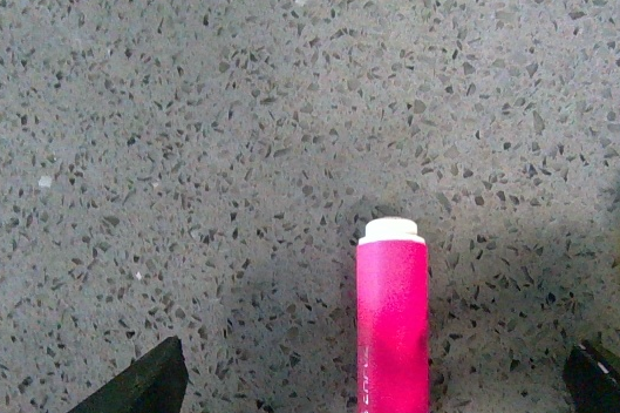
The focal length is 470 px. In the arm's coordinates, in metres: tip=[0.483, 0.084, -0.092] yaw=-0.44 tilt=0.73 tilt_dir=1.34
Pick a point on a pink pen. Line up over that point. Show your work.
Pink pen: at (392, 254)
Where the gripper would land: (367, 353)
Offset right in the image ≈ 0.006 m
Offset up in the image ≈ 0.020 m
Image right, in the arm's axes = (cos(yaw), sin(yaw)) = (cos(-0.44), sin(-0.44)) = (0.905, -0.426)
Image up, in the arm's axes = (-sin(yaw), cos(yaw)) = (0.426, 0.905)
Move = offset right × image right + offset up × image up = 0.006 × (0.905, -0.426) + 0.020 × (0.426, 0.905) = (0.014, 0.016) m
Target = tip + move = (0.483, 0.084) + (0.014, 0.016) = (0.497, 0.100) m
Distance to move = √(0.014² + 0.016²) = 0.021 m
Lined up before moving (within 0.02 m)? 0.021 ≥ 0.02, so no
